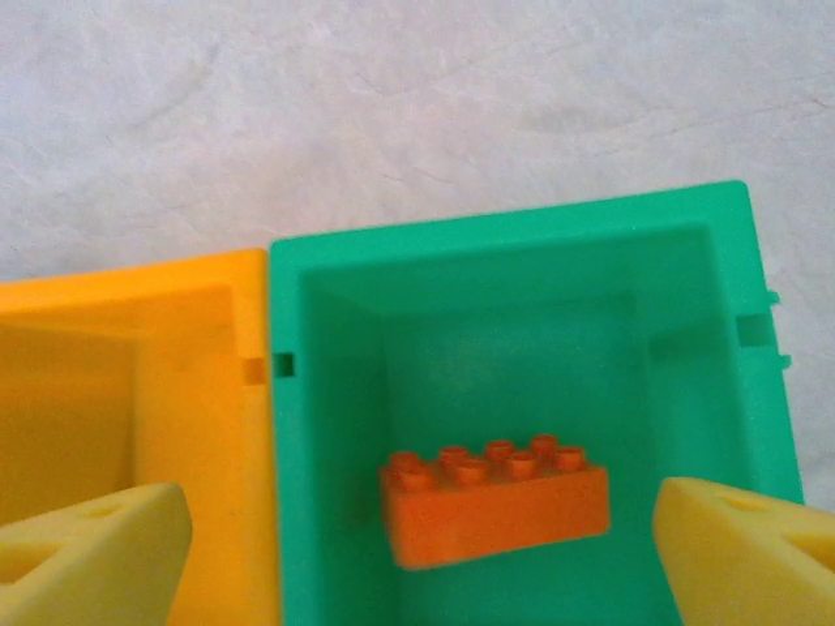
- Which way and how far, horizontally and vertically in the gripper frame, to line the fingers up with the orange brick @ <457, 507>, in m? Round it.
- 0.01 m to the right and 0.04 m down.
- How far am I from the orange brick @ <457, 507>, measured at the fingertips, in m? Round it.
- ~0.05 m.
